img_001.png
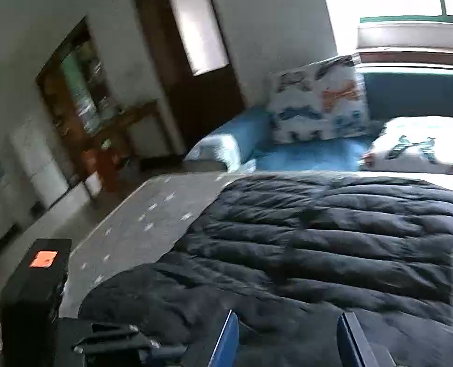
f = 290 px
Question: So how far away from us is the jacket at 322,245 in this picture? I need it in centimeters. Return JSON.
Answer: {"value_cm": 33.4}

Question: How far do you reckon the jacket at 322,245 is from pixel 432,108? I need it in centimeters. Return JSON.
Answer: {"value_cm": 147.5}

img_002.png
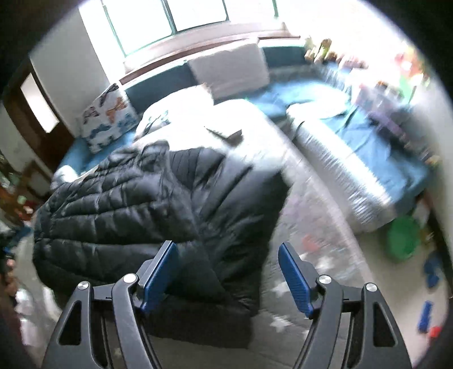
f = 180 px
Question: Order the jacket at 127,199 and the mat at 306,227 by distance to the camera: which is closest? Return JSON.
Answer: {"value": "jacket"}

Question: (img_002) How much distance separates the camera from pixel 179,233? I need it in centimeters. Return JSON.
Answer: {"value_cm": 13.6}

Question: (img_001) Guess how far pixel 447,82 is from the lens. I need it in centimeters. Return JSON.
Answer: {"value_cm": 118.1}

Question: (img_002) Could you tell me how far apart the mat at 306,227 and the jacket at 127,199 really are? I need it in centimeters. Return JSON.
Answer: {"value_cm": 21.8}

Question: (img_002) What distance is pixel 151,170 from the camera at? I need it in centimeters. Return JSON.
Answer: {"value_cm": 19.9}

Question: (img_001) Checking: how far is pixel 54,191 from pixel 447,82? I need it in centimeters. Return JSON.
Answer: {"value_cm": 438.4}

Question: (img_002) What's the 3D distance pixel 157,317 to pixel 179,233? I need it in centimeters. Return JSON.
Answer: {"value_cm": 7.6}

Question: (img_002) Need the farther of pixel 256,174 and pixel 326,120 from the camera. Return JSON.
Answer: {"value": "pixel 326,120"}

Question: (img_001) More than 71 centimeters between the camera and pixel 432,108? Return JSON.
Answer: {"value": true}

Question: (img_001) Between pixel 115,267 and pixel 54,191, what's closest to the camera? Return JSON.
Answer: {"value": "pixel 115,267"}

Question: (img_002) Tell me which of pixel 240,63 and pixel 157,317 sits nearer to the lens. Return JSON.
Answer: {"value": "pixel 157,317"}

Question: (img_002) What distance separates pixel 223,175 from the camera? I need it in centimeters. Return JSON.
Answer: {"value_cm": 16.5}

